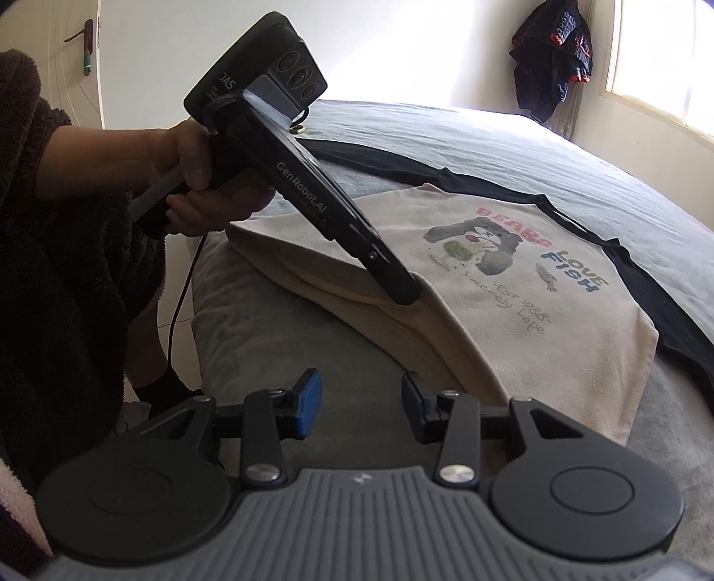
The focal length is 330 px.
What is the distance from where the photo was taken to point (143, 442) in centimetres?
5.6

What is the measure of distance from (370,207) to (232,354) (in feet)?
0.81

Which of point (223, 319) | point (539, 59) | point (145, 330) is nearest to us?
point (223, 319)

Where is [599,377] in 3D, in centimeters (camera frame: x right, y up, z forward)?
(18.5, -6.1, 20.3)

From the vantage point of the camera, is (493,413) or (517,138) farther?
(517,138)

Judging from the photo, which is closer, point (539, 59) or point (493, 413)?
point (493, 413)

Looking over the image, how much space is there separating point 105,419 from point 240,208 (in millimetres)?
266

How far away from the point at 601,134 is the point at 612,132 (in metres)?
0.10

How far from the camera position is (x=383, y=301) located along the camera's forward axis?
0.22 meters

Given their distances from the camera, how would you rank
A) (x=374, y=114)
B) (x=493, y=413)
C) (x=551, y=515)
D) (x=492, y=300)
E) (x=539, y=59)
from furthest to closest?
(x=539, y=59) > (x=374, y=114) > (x=492, y=300) > (x=493, y=413) > (x=551, y=515)

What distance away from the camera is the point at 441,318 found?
0.20m

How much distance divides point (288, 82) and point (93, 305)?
0.26 meters

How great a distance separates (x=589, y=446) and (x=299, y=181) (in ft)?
0.51

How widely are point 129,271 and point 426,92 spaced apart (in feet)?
7.34

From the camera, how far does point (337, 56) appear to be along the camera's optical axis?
1.54m

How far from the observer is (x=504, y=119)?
137.4cm

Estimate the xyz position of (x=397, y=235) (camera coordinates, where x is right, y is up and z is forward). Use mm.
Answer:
(38, 64, 338)

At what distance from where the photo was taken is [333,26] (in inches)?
55.11

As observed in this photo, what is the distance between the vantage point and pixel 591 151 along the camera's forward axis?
2000 millimetres

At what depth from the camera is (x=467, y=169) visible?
588 millimetres

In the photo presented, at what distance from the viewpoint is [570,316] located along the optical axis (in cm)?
26.1

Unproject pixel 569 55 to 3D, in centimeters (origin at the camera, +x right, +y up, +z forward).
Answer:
(151.9, 175.9, 156.1)
